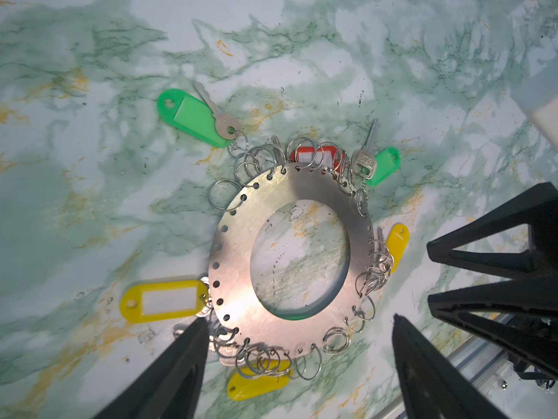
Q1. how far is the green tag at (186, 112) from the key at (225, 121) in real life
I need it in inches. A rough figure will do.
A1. The distance is about 1 in.

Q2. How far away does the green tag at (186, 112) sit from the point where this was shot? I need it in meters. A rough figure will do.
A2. Its depth is about 0.15 m.

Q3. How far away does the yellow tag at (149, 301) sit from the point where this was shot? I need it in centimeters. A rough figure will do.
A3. It's about 14 cm away.

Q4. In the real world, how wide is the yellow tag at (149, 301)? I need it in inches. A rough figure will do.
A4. 1 in or so.

